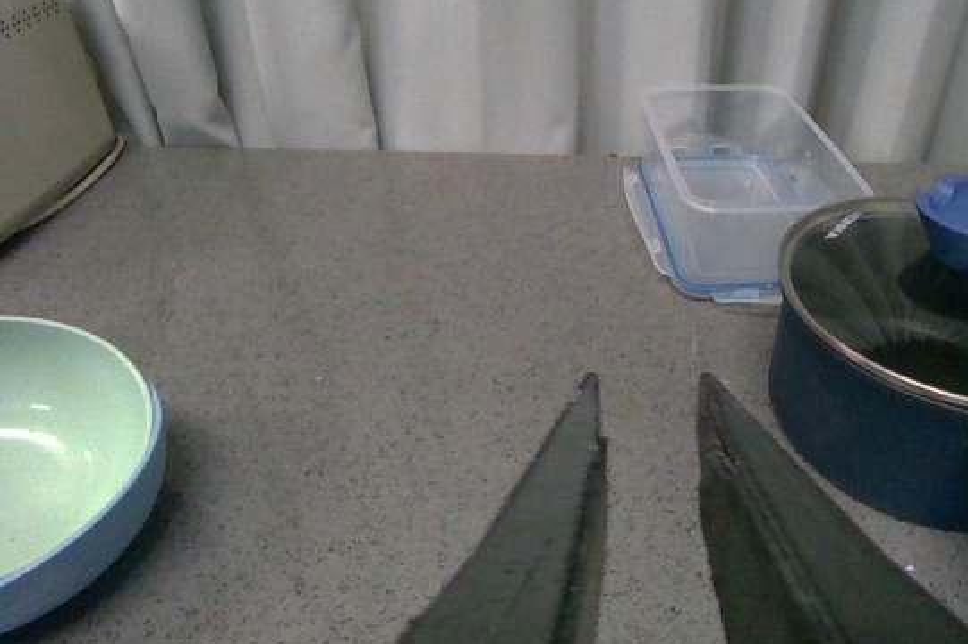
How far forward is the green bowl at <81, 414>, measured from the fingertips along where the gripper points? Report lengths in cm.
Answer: 19.4 centimeters
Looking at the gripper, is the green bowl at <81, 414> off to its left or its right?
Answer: Left
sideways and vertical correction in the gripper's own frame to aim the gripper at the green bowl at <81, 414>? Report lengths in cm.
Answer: 26.6 centimeters to the left and 19.8 centimeters down
